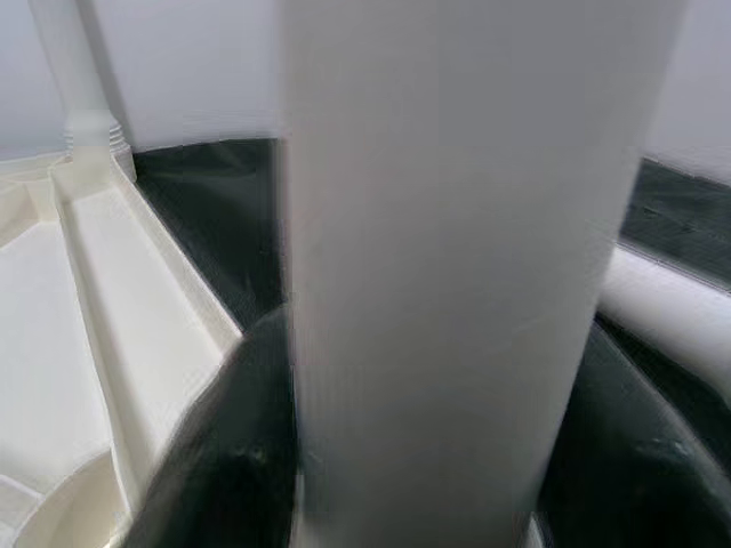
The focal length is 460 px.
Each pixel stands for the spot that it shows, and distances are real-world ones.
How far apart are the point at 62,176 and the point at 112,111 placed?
0.095 m

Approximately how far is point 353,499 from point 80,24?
47.2 cm

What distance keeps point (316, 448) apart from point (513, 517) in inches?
1.09

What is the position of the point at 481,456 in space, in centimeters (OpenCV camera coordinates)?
(1.4, 2.3, 5.5)

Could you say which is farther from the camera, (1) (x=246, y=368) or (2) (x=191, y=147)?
(2) (x=191, y=147)

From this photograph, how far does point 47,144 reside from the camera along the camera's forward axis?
42.5 cm

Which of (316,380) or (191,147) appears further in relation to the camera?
(191,147)

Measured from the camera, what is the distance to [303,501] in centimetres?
6.6

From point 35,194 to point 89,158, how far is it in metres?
0.063

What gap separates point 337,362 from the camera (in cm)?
5.5

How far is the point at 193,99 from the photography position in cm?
44.1

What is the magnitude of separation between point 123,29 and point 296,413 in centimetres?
45.5

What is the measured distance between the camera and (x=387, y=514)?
61mm

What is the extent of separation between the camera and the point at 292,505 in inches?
2.54

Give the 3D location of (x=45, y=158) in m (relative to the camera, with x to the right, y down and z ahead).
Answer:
(-0.267, -0.089, 0.387)

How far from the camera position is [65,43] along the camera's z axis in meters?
0.396

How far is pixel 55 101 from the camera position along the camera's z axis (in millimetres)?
412

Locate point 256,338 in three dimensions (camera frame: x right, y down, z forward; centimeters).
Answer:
(-1.6, 1.1, 6.8)

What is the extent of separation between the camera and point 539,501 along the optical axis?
63mm

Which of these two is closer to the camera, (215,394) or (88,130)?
(215,394)

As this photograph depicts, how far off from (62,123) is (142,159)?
8.7 centimetres
